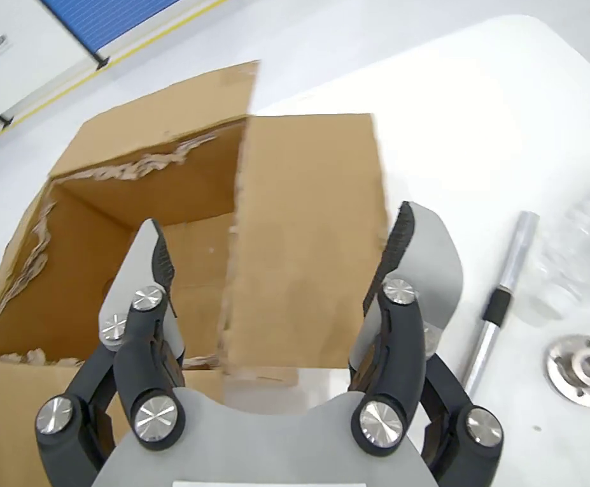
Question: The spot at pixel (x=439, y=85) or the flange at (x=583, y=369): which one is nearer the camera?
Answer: The flange at (x=583, y=369)

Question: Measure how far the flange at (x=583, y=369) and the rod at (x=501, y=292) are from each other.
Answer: Around 8.4 centimetres

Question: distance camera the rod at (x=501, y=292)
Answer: Around 29.4 centimetres

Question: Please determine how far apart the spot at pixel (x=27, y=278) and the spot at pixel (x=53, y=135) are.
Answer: Around 262.7 centimetres

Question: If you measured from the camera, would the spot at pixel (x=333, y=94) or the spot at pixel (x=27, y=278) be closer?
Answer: The spot at pixel (x=27, y=278)

